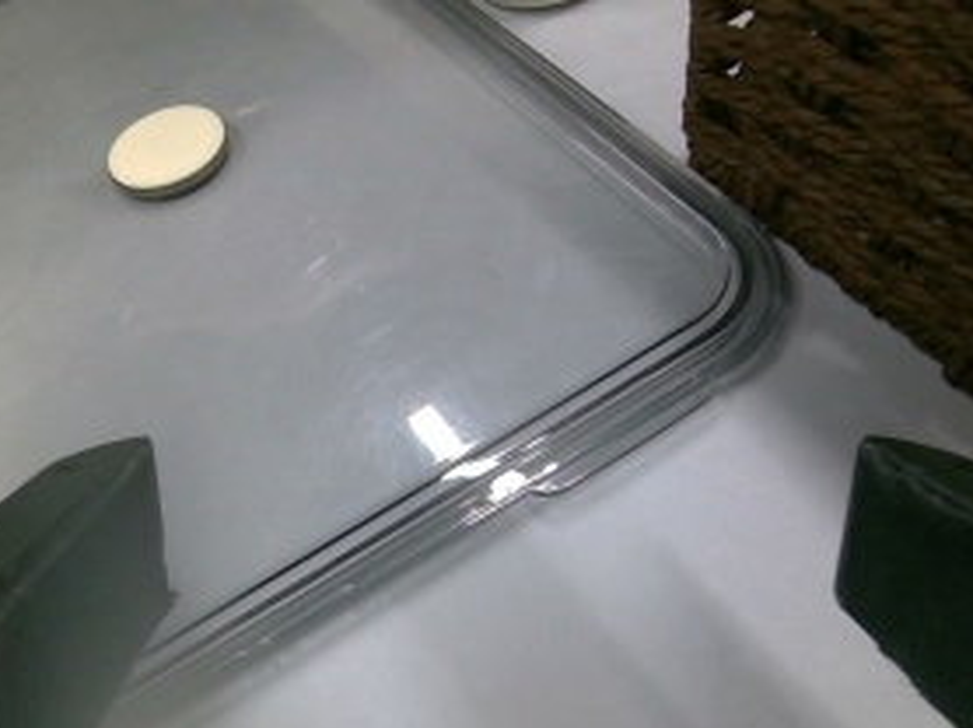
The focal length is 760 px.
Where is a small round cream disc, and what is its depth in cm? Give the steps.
Position in the image: (169, 152)
Opposite edges: (116, 178), (223, 125)
Apparent span = √((223 - 116)² + (178 - 125)²) = 119 px
True span ≈ 3.4 cm
Distance = focal length · true span / apparent span = 760 · 3.4 / 119 = 21.7 cm
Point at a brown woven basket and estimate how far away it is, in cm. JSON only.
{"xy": [943, 134], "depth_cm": 12.5}
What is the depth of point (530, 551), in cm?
14.1
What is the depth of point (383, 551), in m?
0.146
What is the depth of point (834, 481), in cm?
13.9
